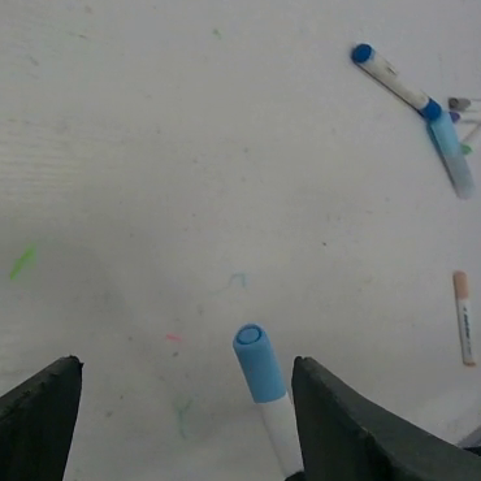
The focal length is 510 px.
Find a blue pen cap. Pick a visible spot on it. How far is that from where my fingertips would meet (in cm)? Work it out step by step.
Where the fingertips would meet: pixel (188, 357), depth ≈ 14.8 cm
Blue pen cap: pixel (252, 346), depth ≈ 17.3 cm
Forward = object depth - fingertip depth = 17.3 - 14.8 = 2.5 cm
Right of the fingertips ≈ 2.1 cm
Down from the fingertips ≈ 0.0 cm
Distance = √(forward² + right² + down²) = √(2.5² + 2.1² + 0.0²) = 3.3 cm
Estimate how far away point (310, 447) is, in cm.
11.8
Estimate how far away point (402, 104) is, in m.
0.46
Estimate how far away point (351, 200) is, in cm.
40.8
